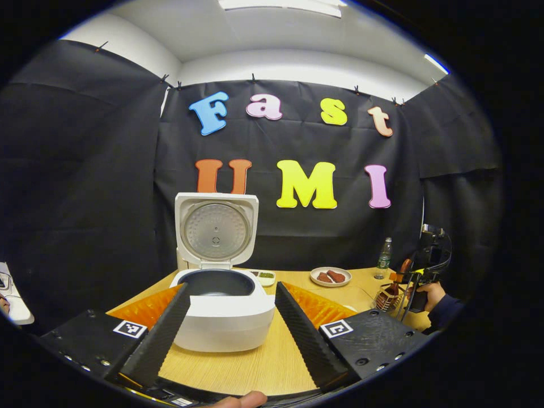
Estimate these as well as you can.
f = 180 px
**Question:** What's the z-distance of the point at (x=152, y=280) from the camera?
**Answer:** 806mm

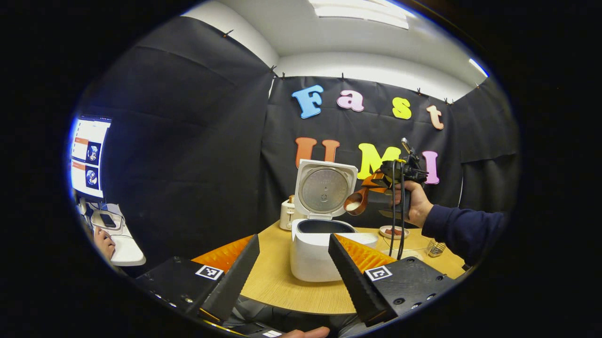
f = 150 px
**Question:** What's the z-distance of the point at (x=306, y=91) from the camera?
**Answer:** 1089mm

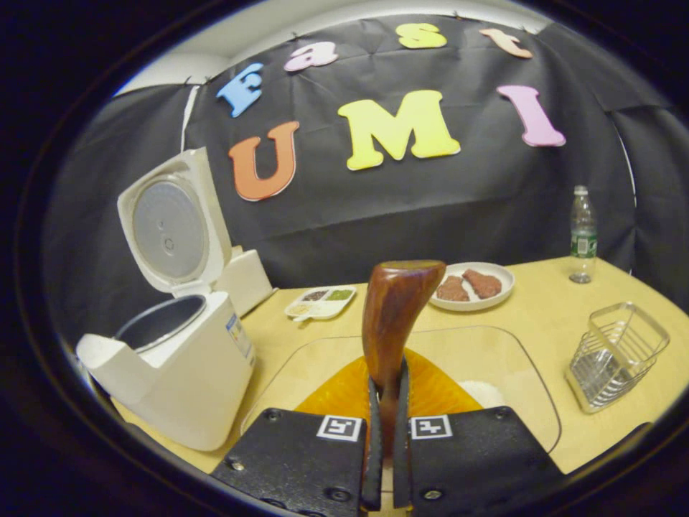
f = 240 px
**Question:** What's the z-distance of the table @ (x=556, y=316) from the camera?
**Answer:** 243mm

